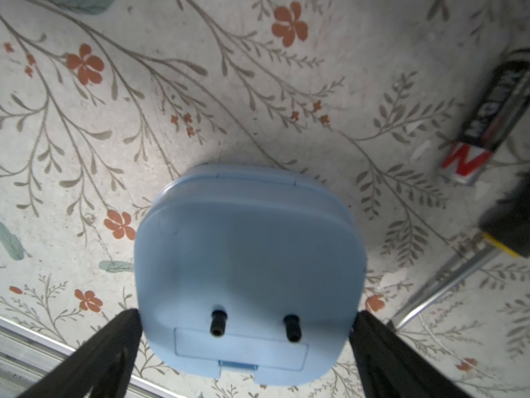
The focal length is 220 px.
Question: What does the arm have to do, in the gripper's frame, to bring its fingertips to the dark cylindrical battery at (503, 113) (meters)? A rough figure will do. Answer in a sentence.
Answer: Travel 0.09 m right, 0.08 m up and 0.02 m forward.

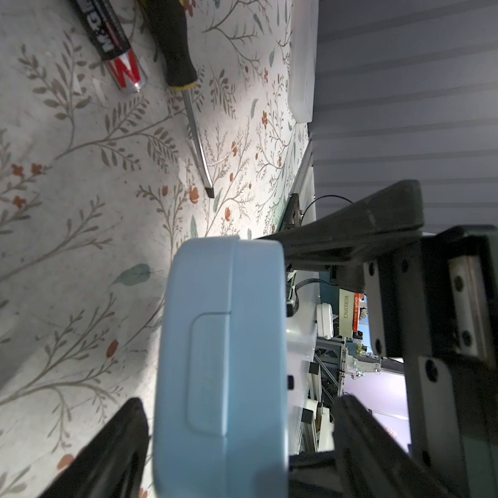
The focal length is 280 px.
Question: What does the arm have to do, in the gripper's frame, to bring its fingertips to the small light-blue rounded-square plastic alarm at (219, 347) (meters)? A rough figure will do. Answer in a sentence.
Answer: Travel 0.00 m left, 0.03 m up and 0.01 m back.

